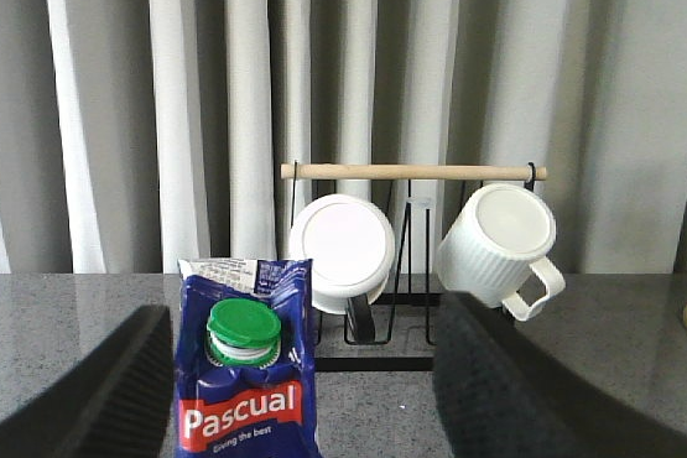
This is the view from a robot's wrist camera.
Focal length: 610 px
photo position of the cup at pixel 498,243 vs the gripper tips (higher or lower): higher
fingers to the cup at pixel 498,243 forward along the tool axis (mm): 345
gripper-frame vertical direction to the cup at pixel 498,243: down
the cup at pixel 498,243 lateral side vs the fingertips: right
